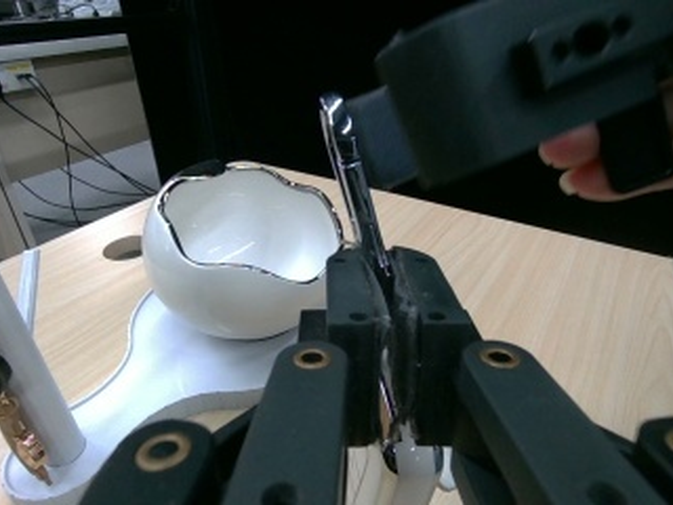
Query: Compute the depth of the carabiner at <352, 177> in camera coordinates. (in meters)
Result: Close to 0.104 m.
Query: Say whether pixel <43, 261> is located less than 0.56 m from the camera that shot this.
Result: yes
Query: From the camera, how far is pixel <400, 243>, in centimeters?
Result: 45.4 cm or so.
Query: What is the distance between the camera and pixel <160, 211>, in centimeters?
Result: The depth is 27.5 cm.
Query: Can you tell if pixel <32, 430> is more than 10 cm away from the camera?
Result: yes
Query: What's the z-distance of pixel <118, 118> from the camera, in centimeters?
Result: Roughly 168.7 cm from the viewpoint.
